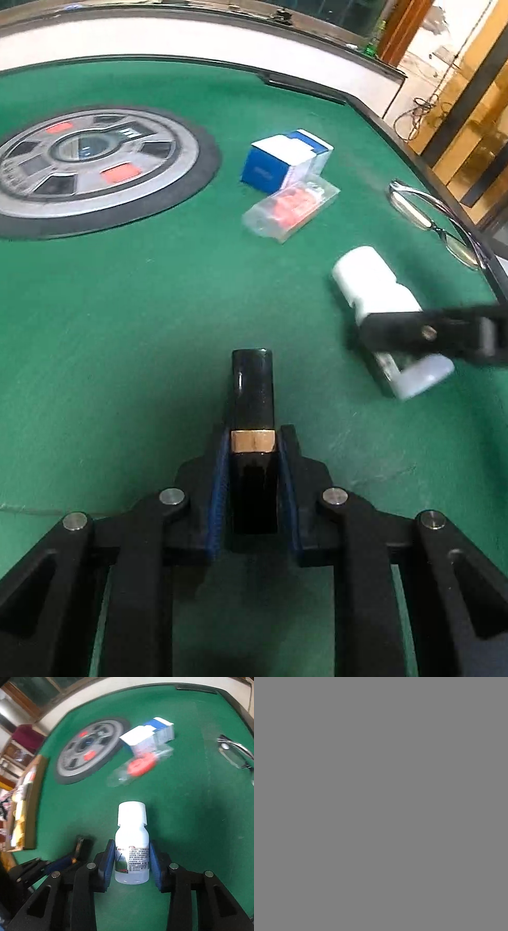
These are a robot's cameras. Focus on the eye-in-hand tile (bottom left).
I'd like the distance from the camera to the green counter at (201,833). Approximately 119 millimetres.
Which of the surface at (164,725) and the surface at (62,818) is at the greater distance from the camera? The surface at (62,818).
At what distance from the camera does the surface at (166,812) appear? It's roughly 144 millimetres from the lens.
